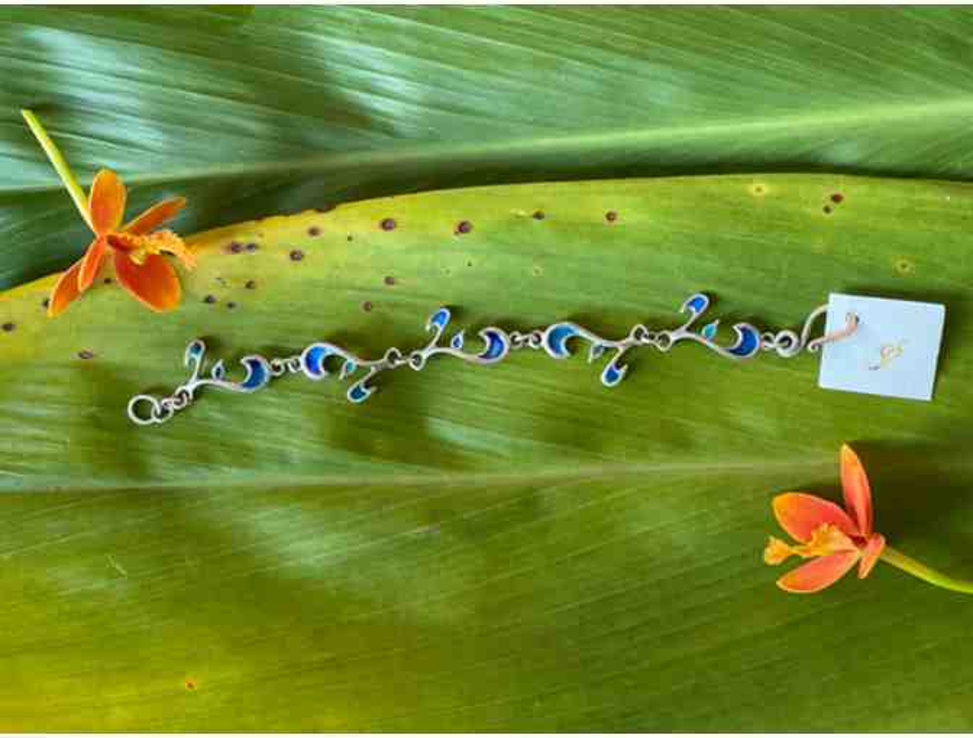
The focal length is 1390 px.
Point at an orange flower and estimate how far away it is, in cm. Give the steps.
Pixel: (118, 238)
Edges: (22, 110), (171, 308)
Apparent span = √((171 − 22)² + (308 − 110)²) = 248 px
True span ≈ 6.5 cm
Depth = focal length × true span / apparent span = 1390 × 6.5 / 248 = 36.4 cm
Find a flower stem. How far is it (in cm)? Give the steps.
Pixel: (58, 164)
Edges: (26, 110), (90, 226)
Apparent span = √((90 − 26)² + (226 − 110)²) = 132 px
True span ≈ 3.4 cm
Depth = focal length × true span / apparent span = 1390 × 3.4 / 132 = 35.8 cm
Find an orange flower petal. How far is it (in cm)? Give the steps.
Pixel: (856, 491)
Edges: (846, 446), (866, 537)
Apparent span = √((866 − 846)² + (537 − 446)²) = 93 px
True span ≈ 2.4 cm
Depth = focal length × true span / apparent span = 1390 × 2.4 / 93 = 35.9 cm
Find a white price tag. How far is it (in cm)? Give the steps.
Pixel: (883, 348)
Edges: (821, 350), (941, 342)
Apparent span = √((941 − 821)² + (350 − 342)²) = 120 px
True span ≈ 3.2 cm
Depth = focal length × true span / apparent span = 1390 × 3.2 / 120 = 37.1 cm
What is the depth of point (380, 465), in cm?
37.3
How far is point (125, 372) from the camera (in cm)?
37.8
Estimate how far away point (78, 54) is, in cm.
38.1
